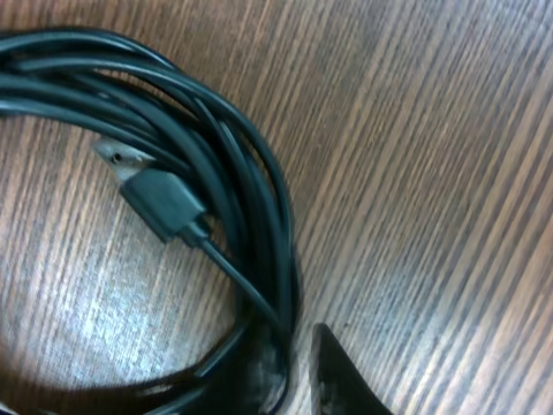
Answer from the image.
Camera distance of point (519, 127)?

about 4.0 inches

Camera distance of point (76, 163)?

about 3.8 inches

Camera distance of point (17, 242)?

about 4.0 inches

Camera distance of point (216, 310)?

about 4.2 inches

